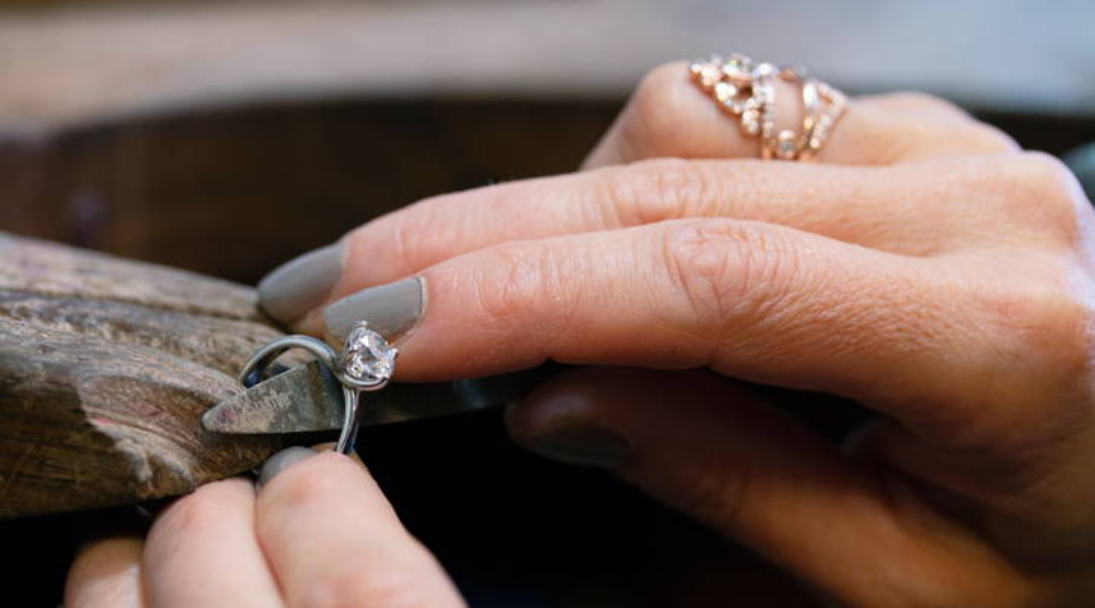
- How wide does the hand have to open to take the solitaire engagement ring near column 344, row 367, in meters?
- Looks like 0.017 meters.
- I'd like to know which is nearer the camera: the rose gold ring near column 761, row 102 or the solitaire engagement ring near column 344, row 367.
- The solitaire engagement ring is the nearer one.
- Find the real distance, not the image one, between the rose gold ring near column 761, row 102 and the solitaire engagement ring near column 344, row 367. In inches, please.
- I'd say 3.1 inches.
